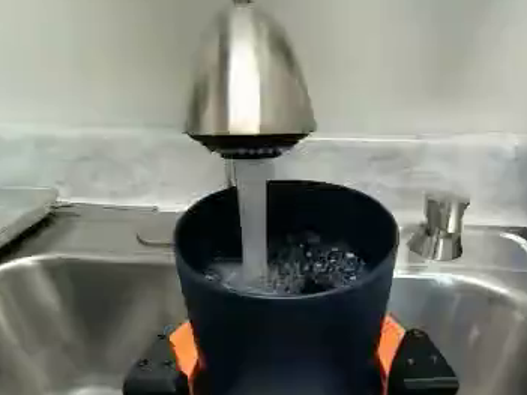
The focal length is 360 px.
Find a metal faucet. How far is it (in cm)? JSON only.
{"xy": [437, 239], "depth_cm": 35.1}
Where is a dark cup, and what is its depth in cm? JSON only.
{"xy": [290, 359], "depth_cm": 9.5}
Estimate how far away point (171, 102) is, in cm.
42.5
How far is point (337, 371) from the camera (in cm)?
10.2
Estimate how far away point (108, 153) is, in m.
0.450
